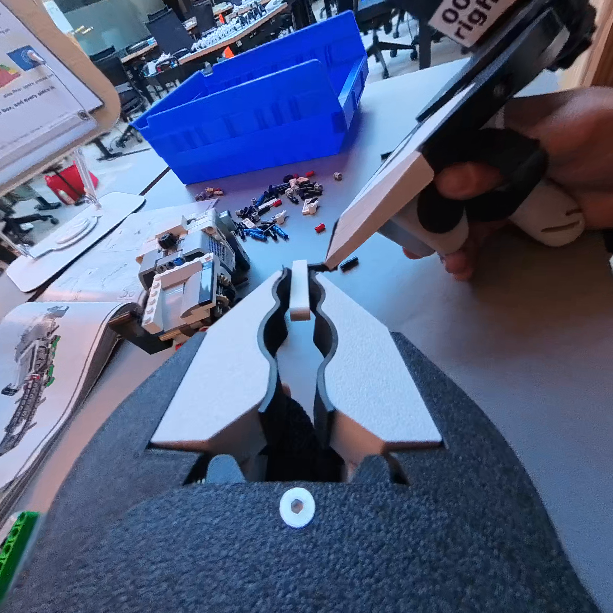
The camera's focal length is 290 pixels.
In this photo, does the white beam at (298, 290) lie less than 5 centimeters from the point the shot was taken from?
No
How much more distant than the spot at (233, 537) is the spot at (110, 136)? (in cm)
Around 462.7 centimeters
What depth does the camera see the spot at (37, 290) at? (in cm)
Around 40.4 centimeters
I'd like the distance from the camera to the spot at (608, 500). (in cm)
Around 11.7 centimeters
Could you check if the spot at (578, 519) is closer to the camera than 5 centimeters?
No
what is distance of the spot at (62, 53) to the camera
(in cm)
Around 38.2 centimeters
